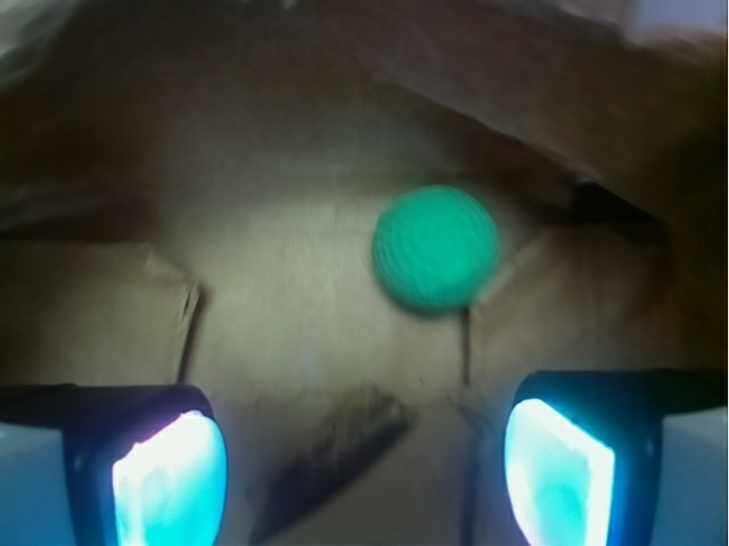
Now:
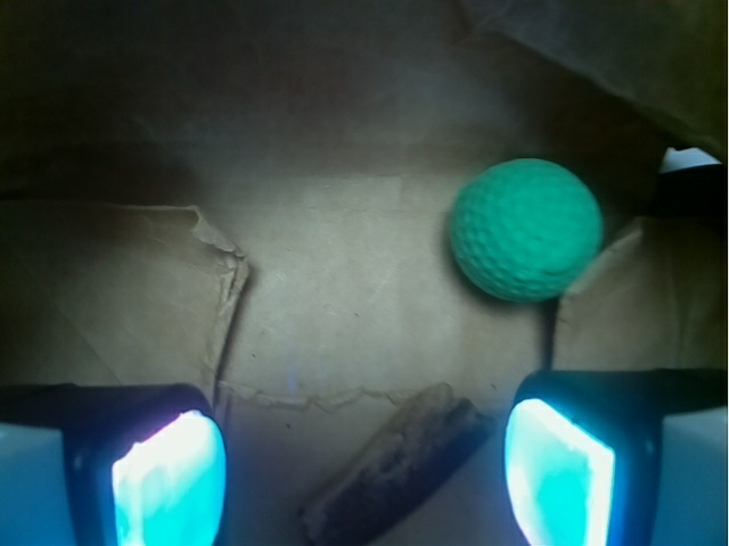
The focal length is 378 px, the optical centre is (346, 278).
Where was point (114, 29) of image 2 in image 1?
[64, 101]
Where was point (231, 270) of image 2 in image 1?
[185, 293]
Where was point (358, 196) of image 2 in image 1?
[297, 219]
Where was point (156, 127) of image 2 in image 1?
[114, 172]
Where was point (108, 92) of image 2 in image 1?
[68, 149]
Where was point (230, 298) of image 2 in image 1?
[185, 317]
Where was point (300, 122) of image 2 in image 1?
[239, 159]
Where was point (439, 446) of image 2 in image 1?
[366, 436]
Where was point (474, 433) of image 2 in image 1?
[397, 423]
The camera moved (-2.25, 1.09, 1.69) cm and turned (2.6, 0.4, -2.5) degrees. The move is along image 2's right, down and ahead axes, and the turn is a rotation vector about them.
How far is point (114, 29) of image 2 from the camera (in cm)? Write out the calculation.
In image 1: (64, 101)
Lens distortion: too large to triangulate
Estimated depth ≈ 8.3 cm
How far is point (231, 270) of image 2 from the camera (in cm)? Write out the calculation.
In image 1: (185, 293)
Lens distortion: small
Corrected for the turn = (185, 293) rotated by (-2.6, -0.4, 2.5) degrees = (181, 303)
Parallax in x = 181 − 231 = -50 px
Pixels from centre = 181 − 346 = -165 px
Depth = (focal length × move right − pixels from centre × move ahead) ÷ parallax = (378 × (-2.25) − (-165) × 1.69) ÷ (-50) = (-850.5 − (-278.85)) ÷ (-50) = -571.65 ÷ (-50) = 11.4 cm
